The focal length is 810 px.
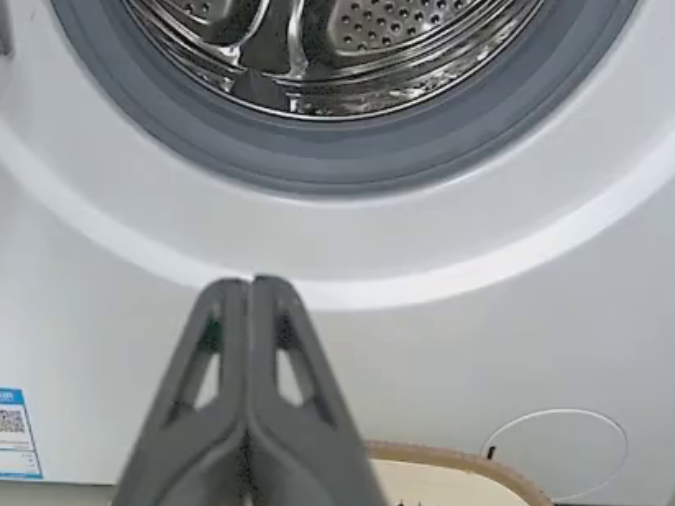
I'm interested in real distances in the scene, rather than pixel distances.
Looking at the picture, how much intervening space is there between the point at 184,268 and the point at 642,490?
42.1 centimetres

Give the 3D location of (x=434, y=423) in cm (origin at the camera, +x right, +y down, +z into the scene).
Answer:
(7.1, 13.1, 62.1)

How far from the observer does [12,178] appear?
48.9 cm

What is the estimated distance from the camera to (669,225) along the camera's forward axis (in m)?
0.519

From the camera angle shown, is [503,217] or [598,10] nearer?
[598,10]

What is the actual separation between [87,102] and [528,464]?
434 millimetres

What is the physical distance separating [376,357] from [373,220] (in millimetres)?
106

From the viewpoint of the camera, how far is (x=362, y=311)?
1.816 ft

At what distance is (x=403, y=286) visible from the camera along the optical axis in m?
0.553

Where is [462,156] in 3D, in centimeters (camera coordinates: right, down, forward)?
(7.6, -5.9, 51.0)

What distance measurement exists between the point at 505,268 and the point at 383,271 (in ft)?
0.262

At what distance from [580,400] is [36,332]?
0.400m

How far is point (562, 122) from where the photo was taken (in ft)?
1.638

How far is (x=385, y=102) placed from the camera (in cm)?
52.6

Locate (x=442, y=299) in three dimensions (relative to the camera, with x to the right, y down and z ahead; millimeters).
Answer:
(69, 32, 550)

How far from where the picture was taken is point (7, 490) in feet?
2.260

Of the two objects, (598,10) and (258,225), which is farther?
(258,225)

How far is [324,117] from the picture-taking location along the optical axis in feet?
1.788

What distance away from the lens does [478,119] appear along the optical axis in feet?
1.630

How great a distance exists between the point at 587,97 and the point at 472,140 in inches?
2.78
